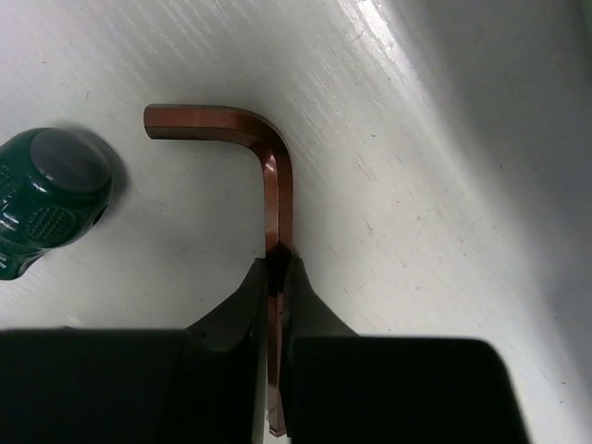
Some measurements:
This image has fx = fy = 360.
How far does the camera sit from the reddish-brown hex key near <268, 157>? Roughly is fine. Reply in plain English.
The reddish-brown hex key near <268, 157> sits about 12 centimetres away.
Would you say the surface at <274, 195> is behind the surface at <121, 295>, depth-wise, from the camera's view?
no
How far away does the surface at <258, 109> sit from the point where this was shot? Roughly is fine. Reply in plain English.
It's roughly 12 centimetres from the lens.
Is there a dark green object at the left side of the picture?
Yes, there is.
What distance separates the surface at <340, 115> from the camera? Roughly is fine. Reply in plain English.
It's 12 centimetres away.
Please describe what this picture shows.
A bent reddish-brown hex key lies on a scuffed pale surface between the dark jaws of a gripper, with a dark green object at the left edge.
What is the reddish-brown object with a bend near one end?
It is a hex key, also known as an Allen key.
